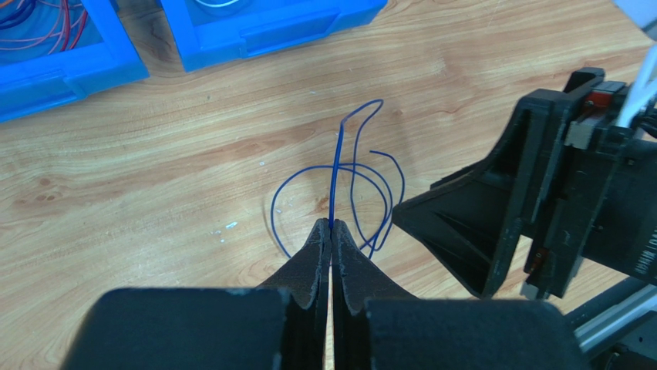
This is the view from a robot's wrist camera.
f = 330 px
[request] what depth is pixel (273, 52) at
Use mm. Return JSON.
[reply] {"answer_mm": 274}
[request] From this vantage point, how far off is pixel (277, 25), in mm? Return JSON.
[reply] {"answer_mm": 221}
[request] Estimate the camera's range to pixel (596, 301). Use mm. Return JSON.
[reply] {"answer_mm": 378}
[request] Give the depth of pixel (419, 128) relative to the camera. Use mm. Return JSON.
[reply] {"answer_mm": 314}
